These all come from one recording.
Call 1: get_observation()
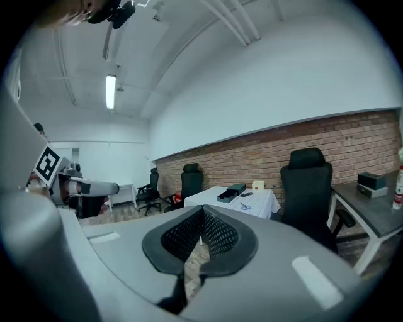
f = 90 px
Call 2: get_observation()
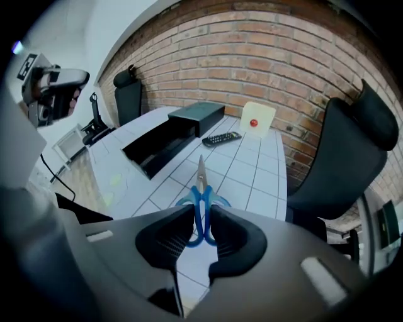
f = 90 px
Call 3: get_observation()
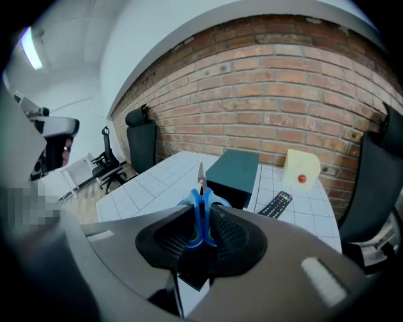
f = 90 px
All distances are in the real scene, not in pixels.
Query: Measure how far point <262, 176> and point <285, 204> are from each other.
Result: 0.5 feet
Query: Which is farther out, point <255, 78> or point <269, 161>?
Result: point <269, 161>
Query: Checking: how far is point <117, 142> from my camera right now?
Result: 7.2 feet
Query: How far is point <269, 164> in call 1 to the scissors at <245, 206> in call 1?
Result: 1.9 feet
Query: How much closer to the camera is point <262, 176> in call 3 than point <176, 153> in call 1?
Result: 5.5 feet
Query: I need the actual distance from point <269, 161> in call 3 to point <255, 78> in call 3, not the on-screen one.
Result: 1.2 feet
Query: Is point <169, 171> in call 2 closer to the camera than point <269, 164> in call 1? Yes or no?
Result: yes
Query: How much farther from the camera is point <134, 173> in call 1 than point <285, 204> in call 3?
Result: 8.9 feet
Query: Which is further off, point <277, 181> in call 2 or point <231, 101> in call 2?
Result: point <231, 101> in call 2
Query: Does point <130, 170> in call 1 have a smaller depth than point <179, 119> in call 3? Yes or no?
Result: no
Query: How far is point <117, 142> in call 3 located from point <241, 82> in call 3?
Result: 10.5 feet
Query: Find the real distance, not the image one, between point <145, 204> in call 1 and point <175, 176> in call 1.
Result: 4.8 feet
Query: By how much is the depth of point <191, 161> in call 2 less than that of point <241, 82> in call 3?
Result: 0.2 feet
